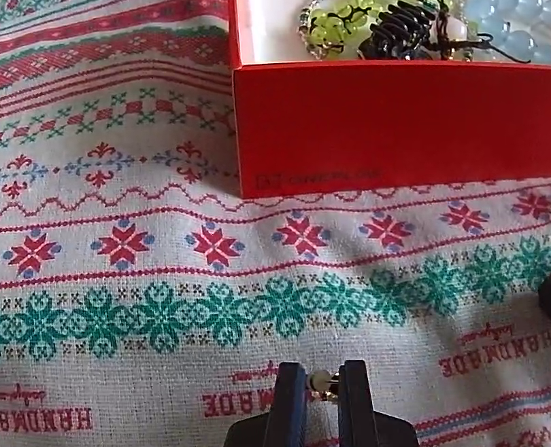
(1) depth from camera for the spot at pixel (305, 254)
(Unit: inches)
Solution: approx. 6.0 inches
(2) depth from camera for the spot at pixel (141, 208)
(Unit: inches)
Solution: approx. 5.9 inches
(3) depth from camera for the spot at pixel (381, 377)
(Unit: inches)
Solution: approx. 5.2 inches
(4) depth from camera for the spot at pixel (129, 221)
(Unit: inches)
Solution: approx. 5.8 inches
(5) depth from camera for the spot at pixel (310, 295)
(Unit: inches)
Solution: approx. 5.6 inches
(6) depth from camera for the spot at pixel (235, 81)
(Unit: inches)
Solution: approx. 4.9 inches
